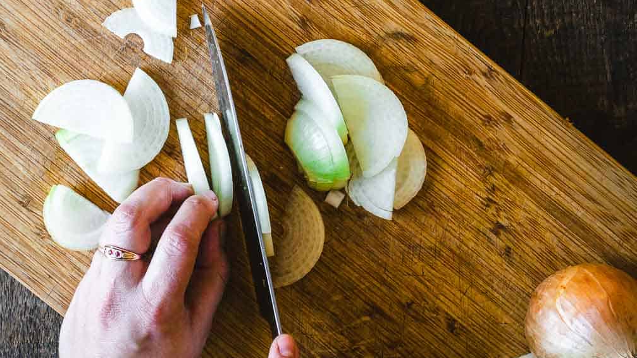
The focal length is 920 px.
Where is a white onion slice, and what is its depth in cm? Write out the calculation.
Position in the image: (143, 126)
Edges: (123, 170), (155, 81)
Size in pixels = √((155 - 123)² + (170 - 81)²) = 95 px
Physical size ≈ 5.3 cm
Distance from the camera = focal length · physical size / size in pixels = 920 · 5.3 / 95 = 51.3 cm
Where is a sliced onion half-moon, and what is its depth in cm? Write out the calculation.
Position in the image: (87, 111)
Edges: (41, 100), (133, 120)
Size in pixels = √((133 - 41)² + (120 - 100)²) = 94 px
Physical size ≈ 5.2 cm
Distance from the camera = focal length · physical size / size in pixels = 920 · 5.2 / 94 = 50.9 cm
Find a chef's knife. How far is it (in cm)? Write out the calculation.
Position in the image: (243, 183)
Edges: (202, 6), (275, 336)
Size in pixels = √((275 - 202)² + (336 - 6)²) = 338 px
Physical size ≈ 18.1 cm
Distance from the camera = focal length · physical size / size in pixels = 920 · 18.1 / 338 = 49.3 cm
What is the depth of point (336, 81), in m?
0.512
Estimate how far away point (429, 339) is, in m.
0.521
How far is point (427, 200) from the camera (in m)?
0.524
